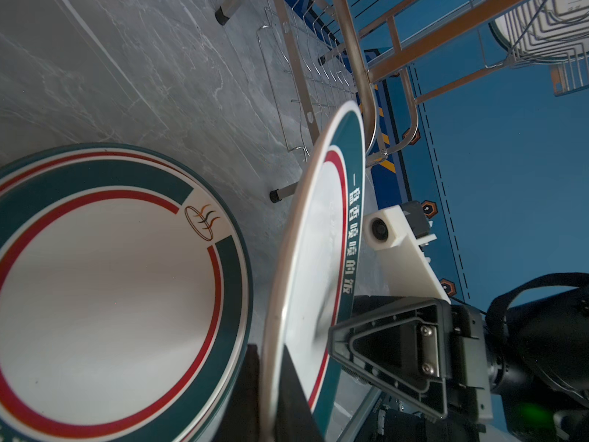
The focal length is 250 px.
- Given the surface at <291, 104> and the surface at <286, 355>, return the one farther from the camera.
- The farther one is the surface at <291, 104>.
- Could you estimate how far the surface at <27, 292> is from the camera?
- Around 11.6 centimeters.
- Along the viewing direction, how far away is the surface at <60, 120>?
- The depth is 15.3 centimeters.
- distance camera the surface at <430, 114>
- It's 71.2 centimeters away.
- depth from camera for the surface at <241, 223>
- About 27.8 centimeters from the camera.
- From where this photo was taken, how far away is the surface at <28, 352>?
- It's 11.3 centimeters away.
